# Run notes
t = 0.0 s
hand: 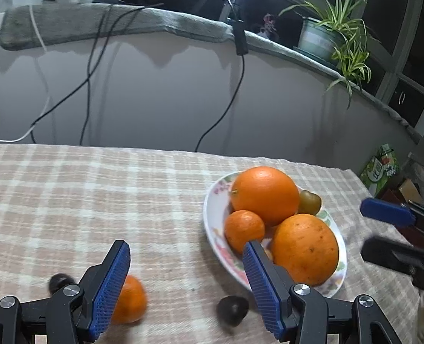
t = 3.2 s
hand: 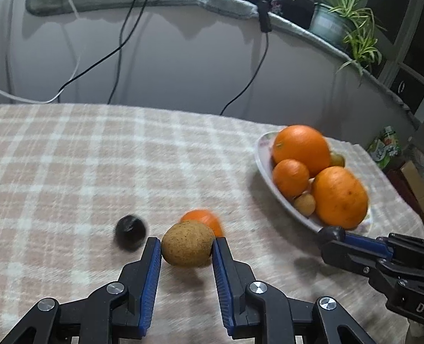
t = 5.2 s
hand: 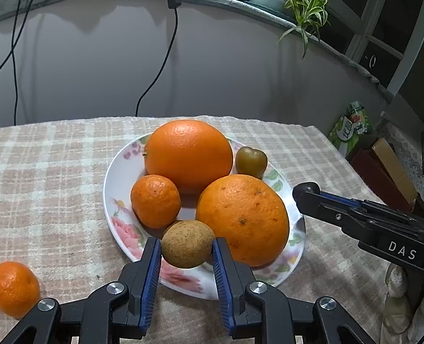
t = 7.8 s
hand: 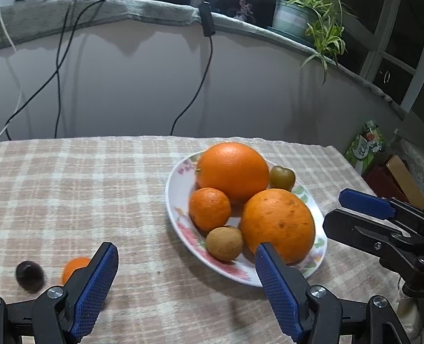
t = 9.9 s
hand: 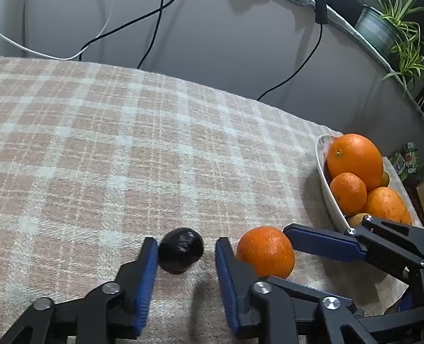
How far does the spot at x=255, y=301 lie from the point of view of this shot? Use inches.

2.8 in.

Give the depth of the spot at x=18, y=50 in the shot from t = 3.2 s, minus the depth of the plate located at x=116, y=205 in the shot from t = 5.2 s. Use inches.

4.8 in.

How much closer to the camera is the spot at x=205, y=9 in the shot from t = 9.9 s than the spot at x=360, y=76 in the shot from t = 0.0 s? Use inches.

2.1 in.

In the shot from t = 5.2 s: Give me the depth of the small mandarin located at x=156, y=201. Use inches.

5.9 in.

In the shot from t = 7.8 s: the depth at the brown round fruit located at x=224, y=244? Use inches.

6.6 in.

